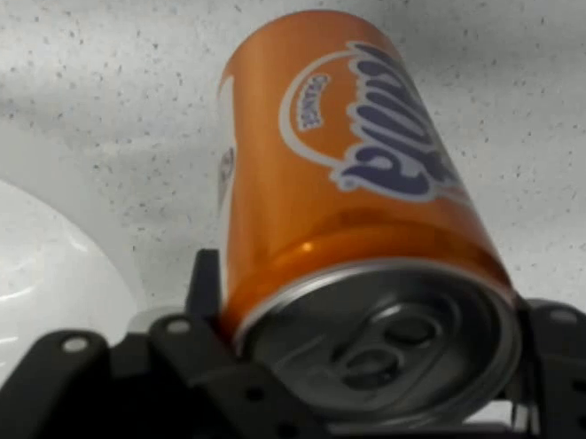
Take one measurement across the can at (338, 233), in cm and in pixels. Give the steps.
Actual span ≈ 5.6 cm
Edges: (221, 292), (457, 175)
Span in the image = √((457 - 221)² + (292 - 175)²) = 263 px
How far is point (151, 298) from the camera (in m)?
0.38
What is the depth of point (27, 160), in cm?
24.2
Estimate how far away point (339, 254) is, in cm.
11.8
